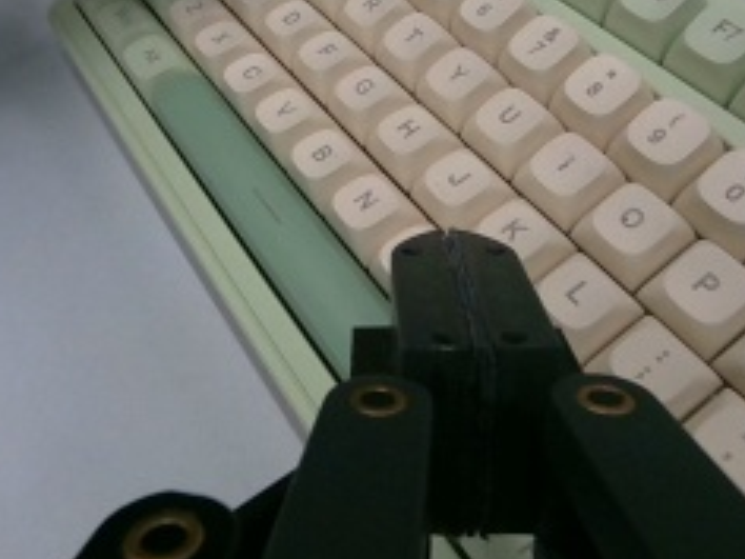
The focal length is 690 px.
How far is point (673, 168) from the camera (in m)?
0.139
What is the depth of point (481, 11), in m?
0.173
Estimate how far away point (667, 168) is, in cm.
13.9
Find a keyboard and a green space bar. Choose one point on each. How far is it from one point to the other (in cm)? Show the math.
Keyboard: pixel (427, 58), depth ≈ 17.3 cm
Green space bar: pixel (320, 282), depth ≈ 14.9 cm
Offset across the image ≈ 6.0 cm
Depth offset = 17.3 - 14.9 = 2.4 cm
Straight-line distance = √(offset across the image² + depth offset²) = √(6.0² + 2.4²) = 6.5 cm
